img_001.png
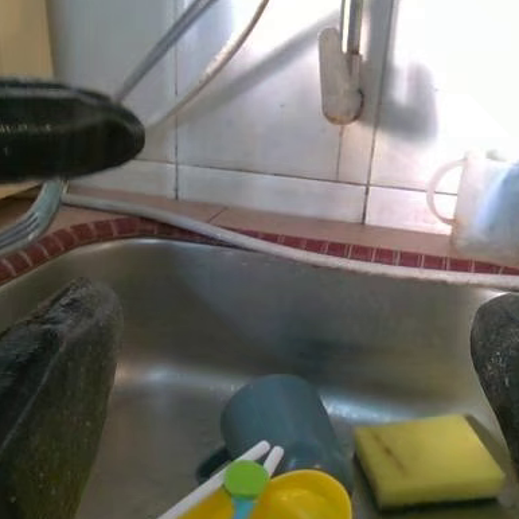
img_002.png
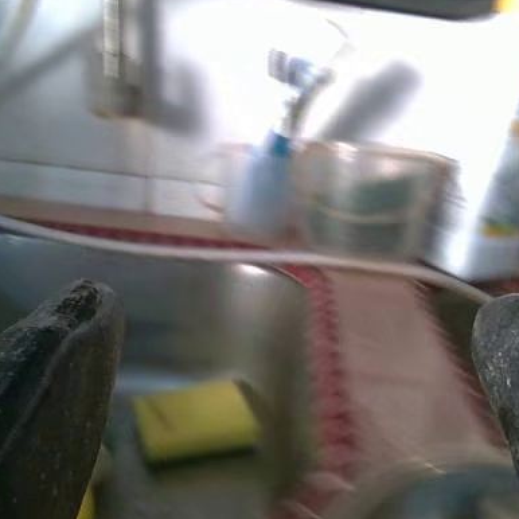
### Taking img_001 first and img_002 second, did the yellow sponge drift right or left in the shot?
left

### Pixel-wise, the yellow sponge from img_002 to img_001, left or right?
right

